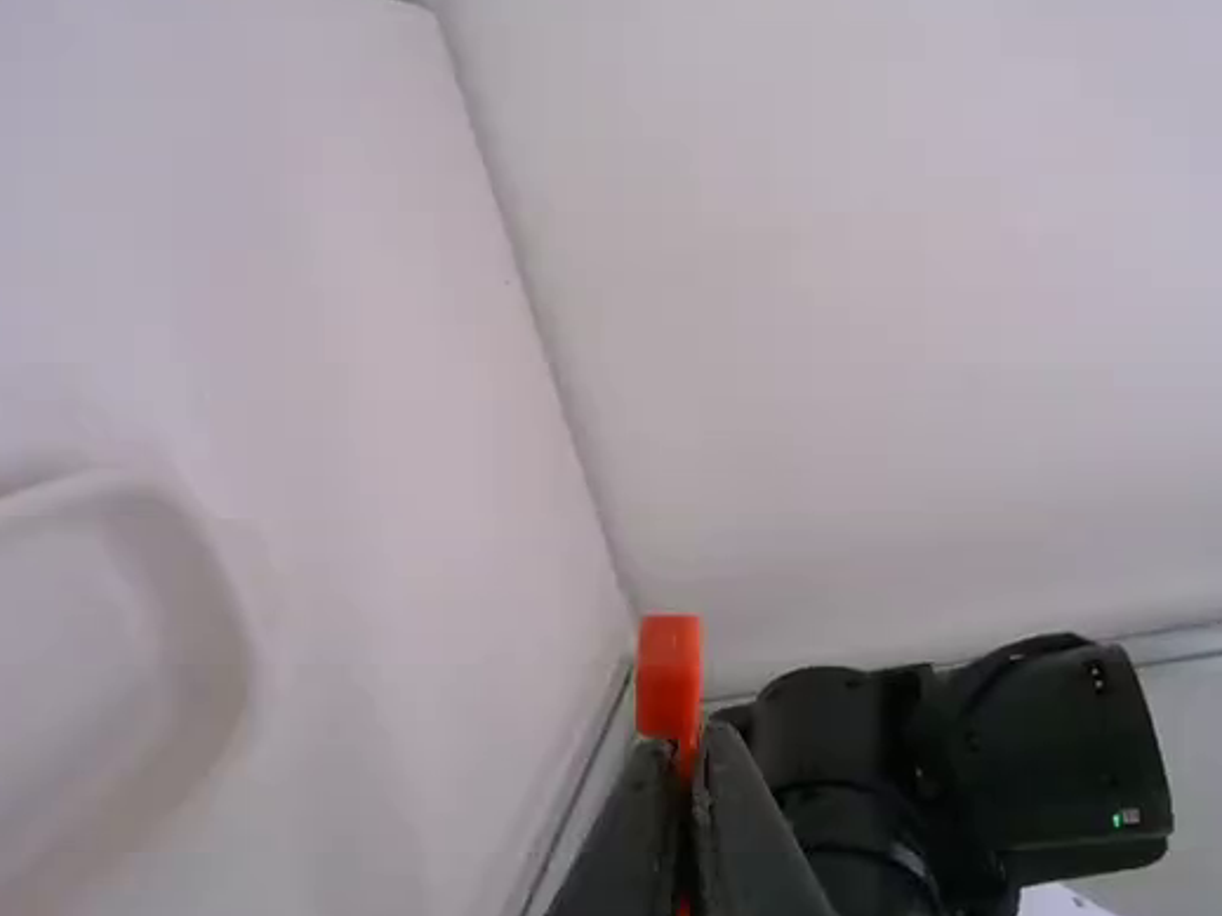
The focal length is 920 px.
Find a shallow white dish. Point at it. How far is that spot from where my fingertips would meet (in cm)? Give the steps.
Where the fingertips would meet: pixel (686, 780), depth ≈ 9.5 cm
Shallow white dish: pixel (78, 639), depth ≈ 38.1 cm
Ahead = object depth − fingertip depth = 38.1 − 9.5 = 28.6 cm
Right of the fingertips ≈ -25.3 cm
Down from the fingertips ≈ 4.6 cm
Straight-line distance = √(ahead² + right² + down²) = √(28.6² + (-25.3)² + 4.6²) = 38.5 cm
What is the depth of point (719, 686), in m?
1.049
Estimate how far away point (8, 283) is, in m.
0.390
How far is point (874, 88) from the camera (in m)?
0.832
